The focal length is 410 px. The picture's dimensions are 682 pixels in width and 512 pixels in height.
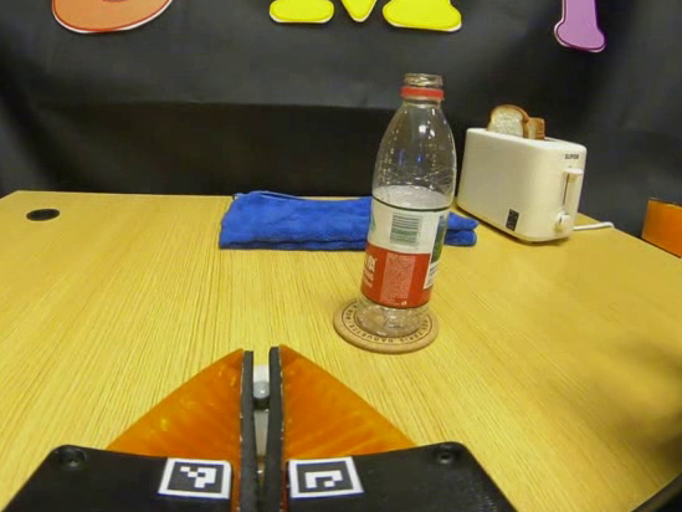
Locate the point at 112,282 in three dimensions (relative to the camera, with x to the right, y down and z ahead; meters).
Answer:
(-0.215, 0.037, 0.335)

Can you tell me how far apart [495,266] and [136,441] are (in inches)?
17.42

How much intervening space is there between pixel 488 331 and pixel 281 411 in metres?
0.261

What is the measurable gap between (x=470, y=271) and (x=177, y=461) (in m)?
0.413

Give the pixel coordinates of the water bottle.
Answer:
(409,214)

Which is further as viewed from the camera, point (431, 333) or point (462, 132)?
point (462, 132)

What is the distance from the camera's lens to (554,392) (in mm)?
249

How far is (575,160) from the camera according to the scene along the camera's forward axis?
1.539 feet

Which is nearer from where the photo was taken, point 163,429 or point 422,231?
point 163,429

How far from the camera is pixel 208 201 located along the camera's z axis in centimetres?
61.1

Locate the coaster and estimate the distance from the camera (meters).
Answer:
[386, 342], 0.303 meters

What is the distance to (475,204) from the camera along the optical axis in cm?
59.9

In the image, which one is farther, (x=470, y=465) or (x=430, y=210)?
(x=430, y=210)

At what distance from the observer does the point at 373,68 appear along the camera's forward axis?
578mm

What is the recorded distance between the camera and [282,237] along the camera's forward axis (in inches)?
18.21

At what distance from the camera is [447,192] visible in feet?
0.865

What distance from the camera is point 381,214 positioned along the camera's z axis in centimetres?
27.3

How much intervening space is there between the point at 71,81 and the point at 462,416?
77.2 centimetres

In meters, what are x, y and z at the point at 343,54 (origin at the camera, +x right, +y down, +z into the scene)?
(0.016, -0.365, 0.564)
